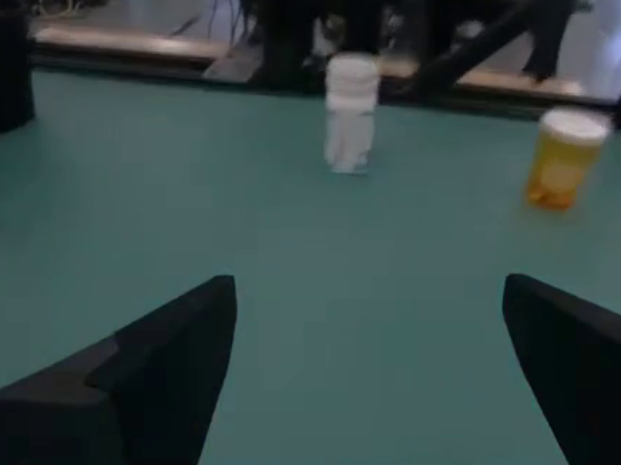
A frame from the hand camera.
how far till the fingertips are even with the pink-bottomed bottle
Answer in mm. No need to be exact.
251 mm
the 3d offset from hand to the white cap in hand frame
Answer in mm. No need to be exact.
right by 165 mm, then up by 7 mm, then forward by 233 mm
